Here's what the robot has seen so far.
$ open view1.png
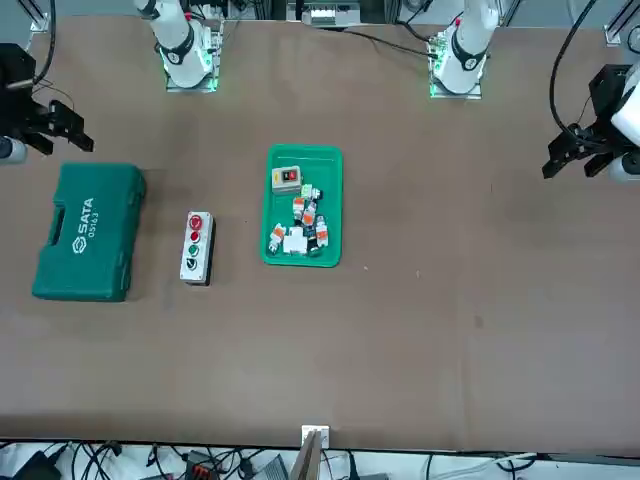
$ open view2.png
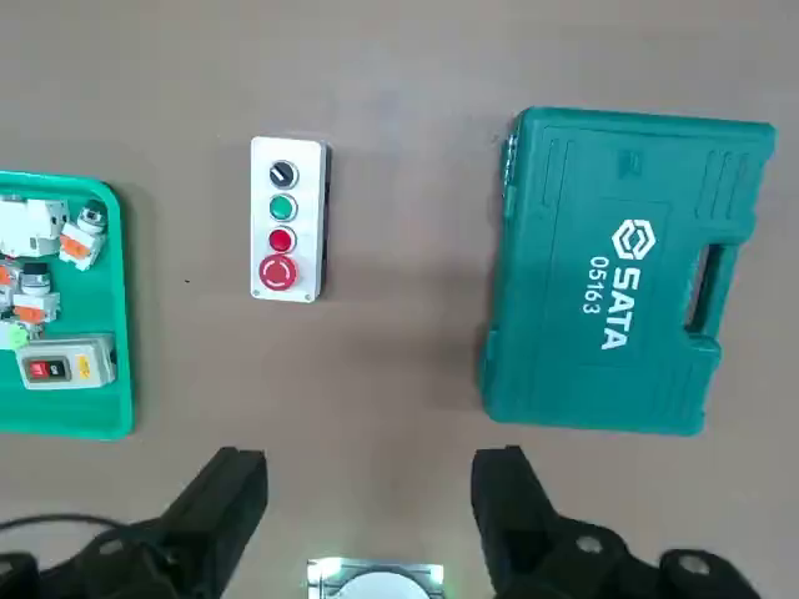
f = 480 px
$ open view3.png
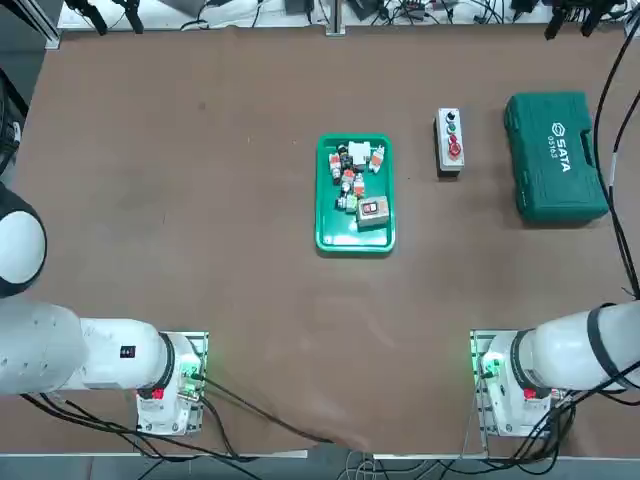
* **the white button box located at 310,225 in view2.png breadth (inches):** 3.1
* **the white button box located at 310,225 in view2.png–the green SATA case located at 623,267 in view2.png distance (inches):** 13.0
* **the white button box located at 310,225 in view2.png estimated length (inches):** 6.6
